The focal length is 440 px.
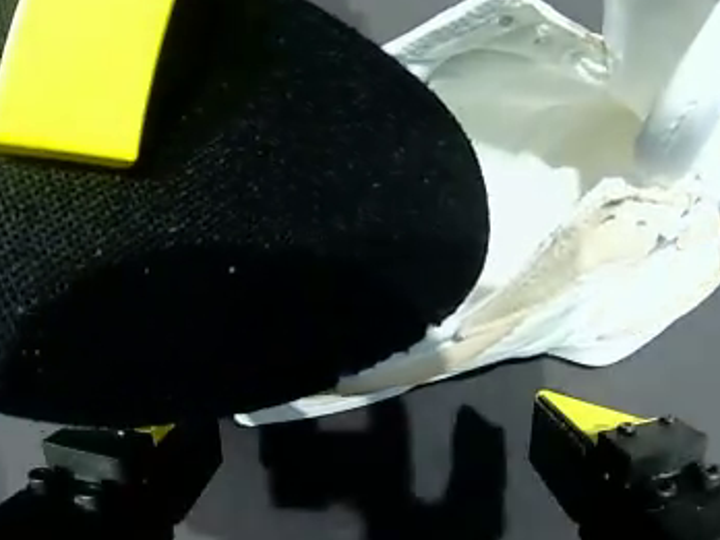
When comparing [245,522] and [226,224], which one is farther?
[245,522]

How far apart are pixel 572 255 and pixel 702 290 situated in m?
0.116

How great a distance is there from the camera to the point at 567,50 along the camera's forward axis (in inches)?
3.99

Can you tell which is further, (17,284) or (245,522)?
(245,522)

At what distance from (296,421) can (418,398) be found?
0.168ft

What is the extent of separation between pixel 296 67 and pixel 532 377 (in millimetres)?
158

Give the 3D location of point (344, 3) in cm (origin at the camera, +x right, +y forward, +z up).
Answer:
(-1.1, 24.4, 17.0)

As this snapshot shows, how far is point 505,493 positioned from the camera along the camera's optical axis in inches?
6.29

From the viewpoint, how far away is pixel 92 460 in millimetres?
65

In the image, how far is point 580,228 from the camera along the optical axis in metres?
0.080

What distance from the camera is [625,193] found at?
0.252ft

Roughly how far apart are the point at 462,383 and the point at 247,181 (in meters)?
0.143

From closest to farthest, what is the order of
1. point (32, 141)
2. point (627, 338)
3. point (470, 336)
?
1. point (32, 141)
2. point (470, 336)
3. point (627, 338)

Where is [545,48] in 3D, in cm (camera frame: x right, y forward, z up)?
(5.1, 10.1, 6.0)

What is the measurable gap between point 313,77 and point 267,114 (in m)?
0.012

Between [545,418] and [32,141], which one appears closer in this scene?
[32,141]

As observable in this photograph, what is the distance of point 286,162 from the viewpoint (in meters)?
0.062

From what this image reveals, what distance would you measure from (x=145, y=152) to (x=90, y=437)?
0.059m

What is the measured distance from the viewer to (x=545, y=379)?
17.3cm

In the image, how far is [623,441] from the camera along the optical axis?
2.83 inches

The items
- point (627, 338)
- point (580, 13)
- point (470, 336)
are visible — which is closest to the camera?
point (470, 336)

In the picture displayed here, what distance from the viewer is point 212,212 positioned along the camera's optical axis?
5.5cm

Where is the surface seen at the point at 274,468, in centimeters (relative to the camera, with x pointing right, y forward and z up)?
(-3.6, 16.8, -8.3)
